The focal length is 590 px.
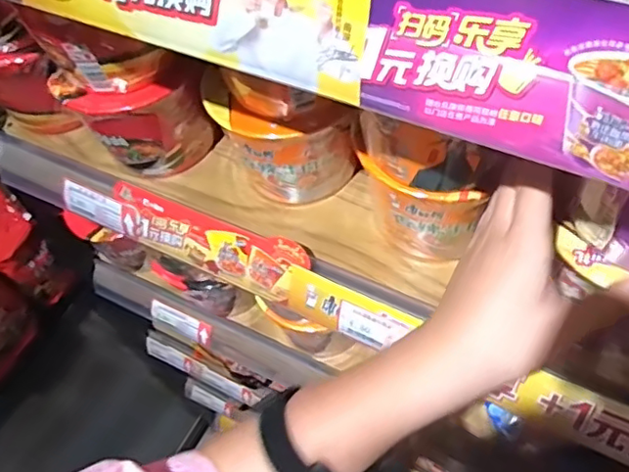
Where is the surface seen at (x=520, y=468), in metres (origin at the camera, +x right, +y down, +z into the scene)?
(0.259, 0.289, 0.754)

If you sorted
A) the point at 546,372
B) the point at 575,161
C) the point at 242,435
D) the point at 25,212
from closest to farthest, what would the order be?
the point at 575,161, the point at 242,435, the point at 546,372, the point at 25,212

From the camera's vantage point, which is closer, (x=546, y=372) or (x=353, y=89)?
(x=353, y=89)

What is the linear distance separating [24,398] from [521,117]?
0.845 metres

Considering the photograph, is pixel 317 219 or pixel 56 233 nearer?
pixel 317 219

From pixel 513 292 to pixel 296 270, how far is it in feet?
0.717

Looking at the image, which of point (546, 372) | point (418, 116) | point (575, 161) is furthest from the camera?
point (546, 372)

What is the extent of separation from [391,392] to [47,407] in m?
0.732

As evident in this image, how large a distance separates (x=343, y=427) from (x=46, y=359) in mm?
675

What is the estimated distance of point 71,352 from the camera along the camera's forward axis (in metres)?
0.908

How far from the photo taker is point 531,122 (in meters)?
0.224

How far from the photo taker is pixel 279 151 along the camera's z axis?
0.459m

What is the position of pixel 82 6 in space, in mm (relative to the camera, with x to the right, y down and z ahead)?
(-120, -120, 305)

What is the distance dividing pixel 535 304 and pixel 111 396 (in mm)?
970

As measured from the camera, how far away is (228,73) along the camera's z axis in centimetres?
44.1

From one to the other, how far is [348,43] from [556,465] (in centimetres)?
66.3

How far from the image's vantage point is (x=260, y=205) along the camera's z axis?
20.66 inches

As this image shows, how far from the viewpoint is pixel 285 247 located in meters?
0.485

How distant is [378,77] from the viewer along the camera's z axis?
24.5 centimetres

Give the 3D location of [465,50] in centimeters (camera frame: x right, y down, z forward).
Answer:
(5.8, -7.2, 22.3)

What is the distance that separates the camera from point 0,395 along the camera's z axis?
0.830 meters

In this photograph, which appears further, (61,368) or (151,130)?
(61,368)

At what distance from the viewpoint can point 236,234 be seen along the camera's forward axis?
50.7cm
